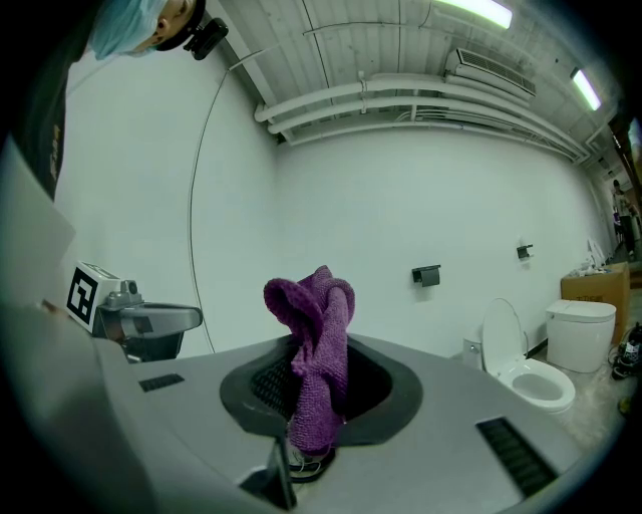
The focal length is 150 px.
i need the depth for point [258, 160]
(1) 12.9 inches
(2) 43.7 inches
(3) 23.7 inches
2
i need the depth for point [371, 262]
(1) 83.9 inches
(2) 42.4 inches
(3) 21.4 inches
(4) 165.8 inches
2
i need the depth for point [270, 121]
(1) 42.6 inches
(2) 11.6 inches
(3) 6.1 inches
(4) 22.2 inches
1
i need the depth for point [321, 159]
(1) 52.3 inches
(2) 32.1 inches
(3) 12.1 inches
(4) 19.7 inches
1
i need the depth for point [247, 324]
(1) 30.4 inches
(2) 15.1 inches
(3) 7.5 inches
1
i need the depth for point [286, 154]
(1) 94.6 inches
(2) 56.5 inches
2
